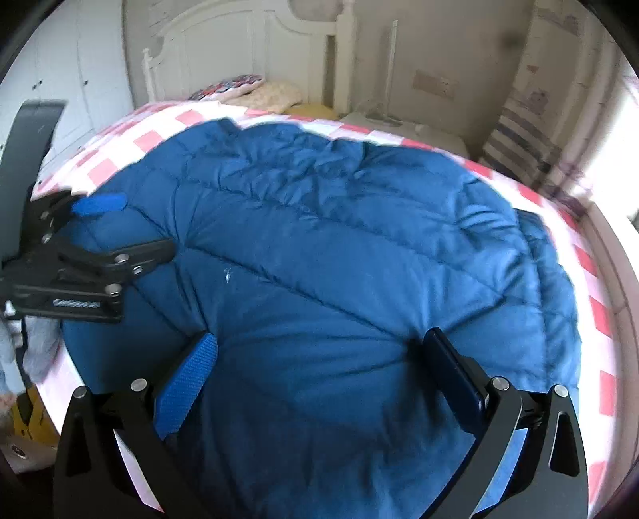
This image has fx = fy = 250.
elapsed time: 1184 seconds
How far back from the surface at (288, 167) is the surface at (266, 107) along the optical axis? Measure in centimetres. Format: JSON
Answer:
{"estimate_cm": 63.2}
What distance separates the red-and-white checked sheet at (159, 135) from the camera? Measure in centimetres. Format: JSON
Answer:
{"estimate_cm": 36.1}
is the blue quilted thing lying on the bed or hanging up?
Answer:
it's lying on the bed.
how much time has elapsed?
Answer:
1184 seconds have elapsed.
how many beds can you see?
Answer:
just one
Checking: how far is the surface at (405, 193) from my camera right now? Measure in centimetres. Format: JSON
Answer:
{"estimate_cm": 16.2}
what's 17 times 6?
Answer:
17 times 6 is 102.
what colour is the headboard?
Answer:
the headboard is white.
